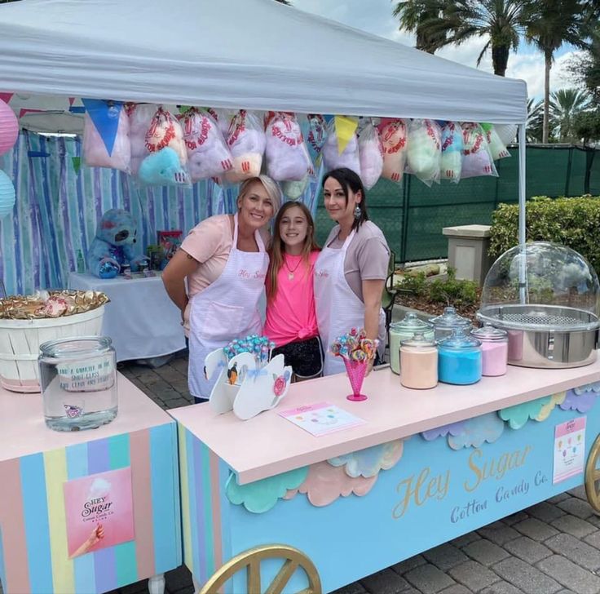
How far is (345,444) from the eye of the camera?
170 cm

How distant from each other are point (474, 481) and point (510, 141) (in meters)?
1.71

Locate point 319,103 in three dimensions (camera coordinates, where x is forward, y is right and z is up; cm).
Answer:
(214, 7, 68)

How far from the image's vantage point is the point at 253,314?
2434 millimetres

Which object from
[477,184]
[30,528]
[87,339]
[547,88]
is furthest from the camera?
[547,88]

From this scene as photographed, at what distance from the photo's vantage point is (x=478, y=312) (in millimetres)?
2672

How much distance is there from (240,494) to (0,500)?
60cm

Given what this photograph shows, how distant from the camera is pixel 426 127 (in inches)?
99.0

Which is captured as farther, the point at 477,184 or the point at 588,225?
the point at 477,184

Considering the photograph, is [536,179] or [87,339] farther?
[536,179]

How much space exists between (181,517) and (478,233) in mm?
5525

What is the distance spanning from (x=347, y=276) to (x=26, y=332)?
115 cm

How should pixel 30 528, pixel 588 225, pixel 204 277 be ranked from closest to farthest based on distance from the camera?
pixel 30 528
pixel 204 277
pixel 588 225

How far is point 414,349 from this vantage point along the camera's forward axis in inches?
83.6

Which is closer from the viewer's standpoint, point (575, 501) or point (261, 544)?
point (261, 544)

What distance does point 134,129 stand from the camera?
2.07m

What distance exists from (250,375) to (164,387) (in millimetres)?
2515

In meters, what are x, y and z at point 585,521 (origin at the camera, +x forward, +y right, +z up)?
(2.56, 1.20, -0.94)

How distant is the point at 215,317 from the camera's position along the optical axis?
2.36 m

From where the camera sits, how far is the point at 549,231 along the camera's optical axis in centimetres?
629

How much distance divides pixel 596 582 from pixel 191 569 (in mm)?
1417

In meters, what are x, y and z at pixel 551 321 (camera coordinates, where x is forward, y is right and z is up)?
(2.58, 1.06, -0.10)

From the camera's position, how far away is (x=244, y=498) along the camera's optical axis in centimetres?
158
